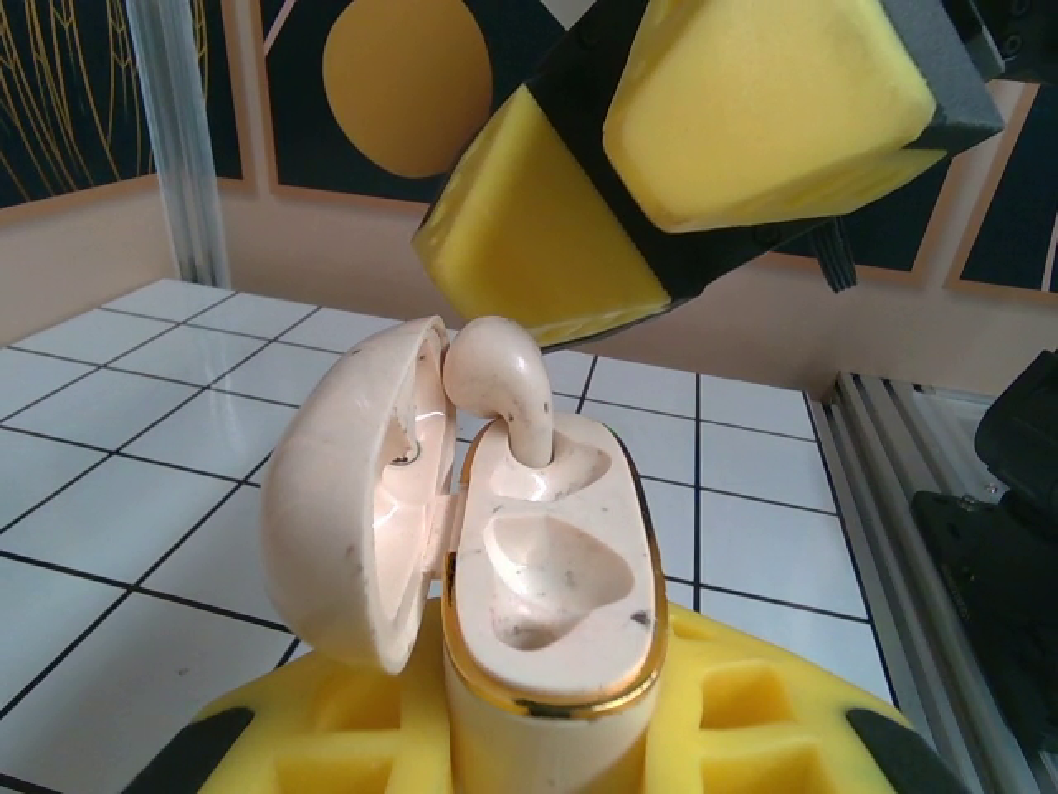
**Which is nearer to bumping into the bottom border of the picture: the small cream-white plastic earbud at pixel (493, 363) or the lid?
A: the small cream-white plastic earbud
B: the lid**
B

**Which is safer from a crop that removes the top part of the photo, the small cream-white plastic earbud at pixel (493, 363) or the lid?
A: the lid
B: the small cream-white plastic earbud**
A

